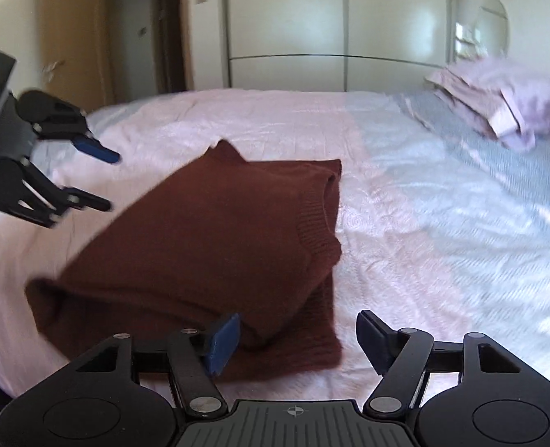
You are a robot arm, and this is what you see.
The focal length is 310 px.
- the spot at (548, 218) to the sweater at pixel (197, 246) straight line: 53 centimeters.
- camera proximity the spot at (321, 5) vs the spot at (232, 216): The spot at (232, 216).
